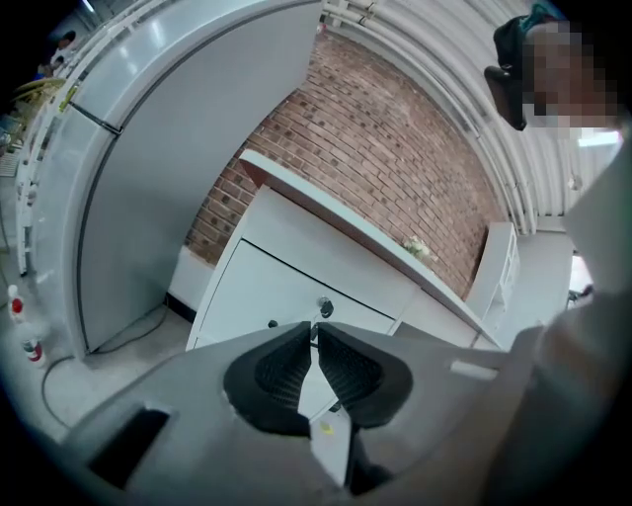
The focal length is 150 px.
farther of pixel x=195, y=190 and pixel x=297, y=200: Pixel x=195, y=190.
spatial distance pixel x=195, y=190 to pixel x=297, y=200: 571mm.
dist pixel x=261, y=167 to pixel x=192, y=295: 881mm.
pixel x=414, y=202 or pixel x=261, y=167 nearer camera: Pixel x=261, y=167.
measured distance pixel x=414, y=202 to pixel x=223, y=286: 1112mm.
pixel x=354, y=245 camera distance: 219mm.
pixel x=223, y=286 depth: 193mm.
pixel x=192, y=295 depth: 658mm.
